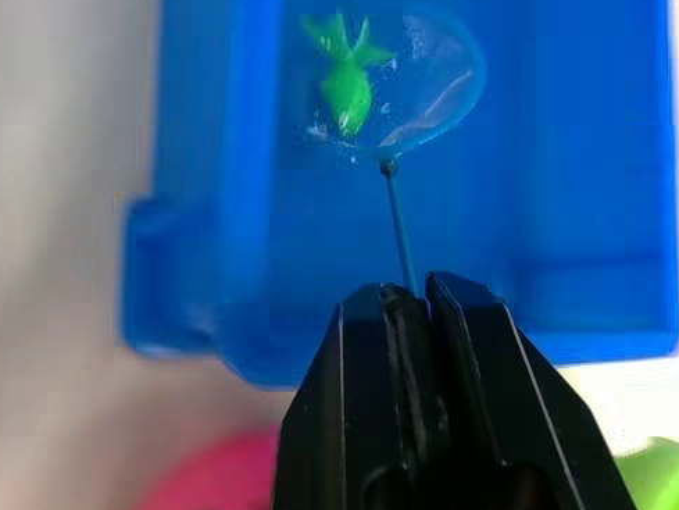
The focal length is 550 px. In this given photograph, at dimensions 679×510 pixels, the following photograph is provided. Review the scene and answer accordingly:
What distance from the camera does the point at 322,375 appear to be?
0.212 ft

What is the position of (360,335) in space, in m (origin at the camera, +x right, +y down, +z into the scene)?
(0.003, 0.010, 0.068)

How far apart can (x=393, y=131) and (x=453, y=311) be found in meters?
0.127

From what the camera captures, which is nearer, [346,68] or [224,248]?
[224,248]

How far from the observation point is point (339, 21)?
0.200 metres

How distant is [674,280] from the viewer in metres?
0.217

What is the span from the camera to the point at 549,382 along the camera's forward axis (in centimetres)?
6.3

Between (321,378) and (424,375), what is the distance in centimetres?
1.3

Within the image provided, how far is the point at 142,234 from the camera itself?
0.176 meters

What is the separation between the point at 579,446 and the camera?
2.26 inches

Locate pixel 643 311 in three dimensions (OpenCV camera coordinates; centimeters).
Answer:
(12.8, 2.4, 22.4)

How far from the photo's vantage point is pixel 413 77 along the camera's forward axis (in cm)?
19.6

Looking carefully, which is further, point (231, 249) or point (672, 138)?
point (672, 138)

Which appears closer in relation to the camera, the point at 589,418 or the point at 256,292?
the point at 589,418

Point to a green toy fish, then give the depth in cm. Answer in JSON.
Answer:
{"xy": [347, 70], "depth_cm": 18.9}

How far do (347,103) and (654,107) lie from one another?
0.439 ft

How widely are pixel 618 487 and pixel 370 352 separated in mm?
30

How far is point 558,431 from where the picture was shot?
2.29 inches
